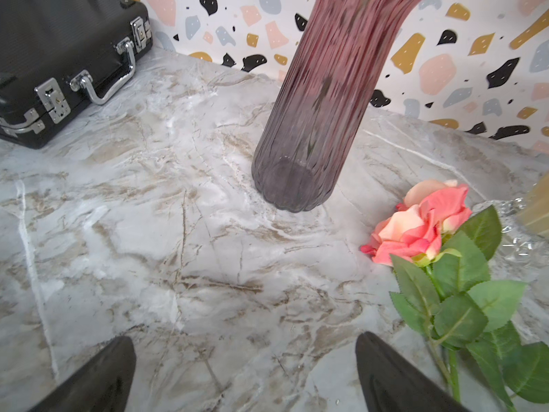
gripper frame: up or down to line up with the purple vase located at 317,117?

up

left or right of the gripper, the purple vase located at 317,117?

right

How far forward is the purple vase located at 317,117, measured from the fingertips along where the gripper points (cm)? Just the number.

14.9

